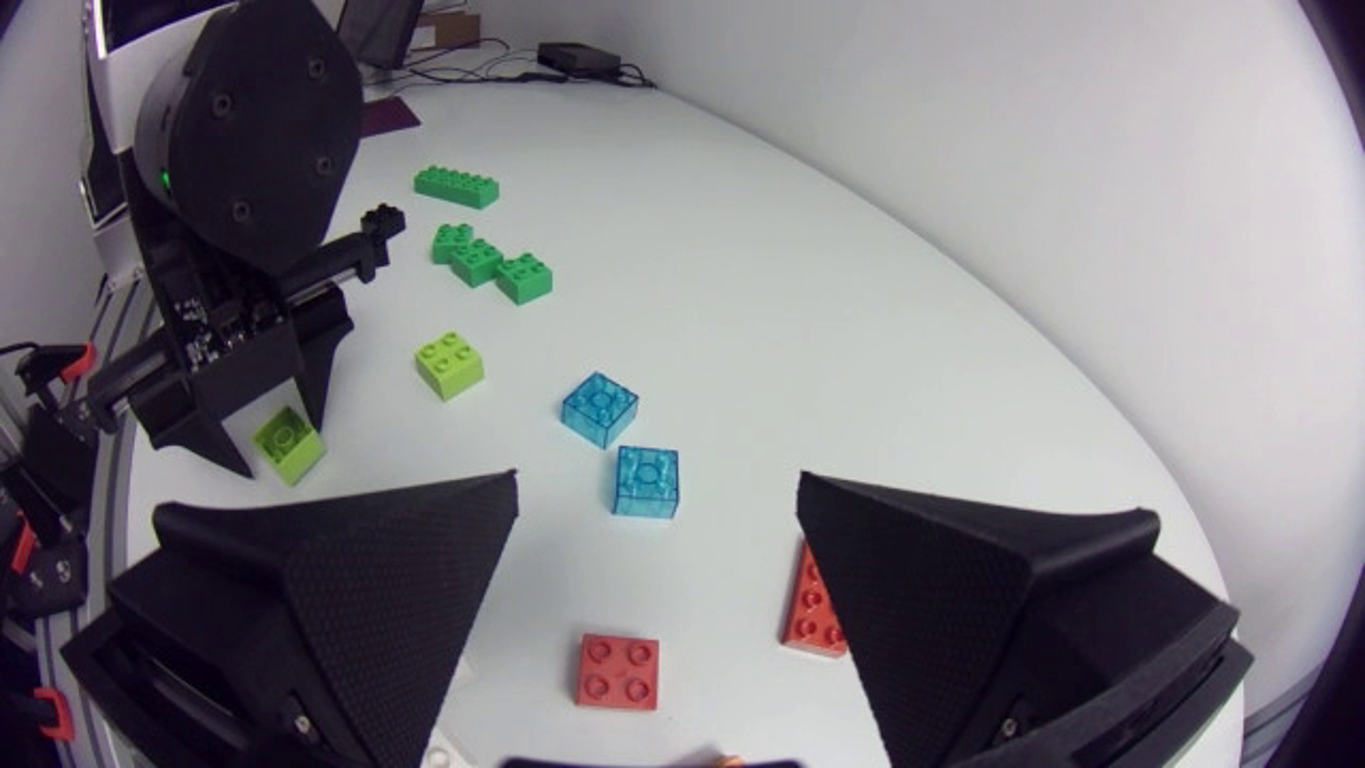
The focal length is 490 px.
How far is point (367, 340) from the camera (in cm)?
29.2
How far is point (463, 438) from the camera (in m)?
0.26
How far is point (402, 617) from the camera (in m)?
0.06
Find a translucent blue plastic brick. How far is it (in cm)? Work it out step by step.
Position in the image: (593, 414)
Endpoints: (574, 392), (624, 425)
Size in the image = √((624 - 574)² + (425 - 392)²) = 60 px
True size ≈ 3.3 cm
Distance = focal length · true size / size in the image = 490 · 3.3 / 60 = 26.9 cm
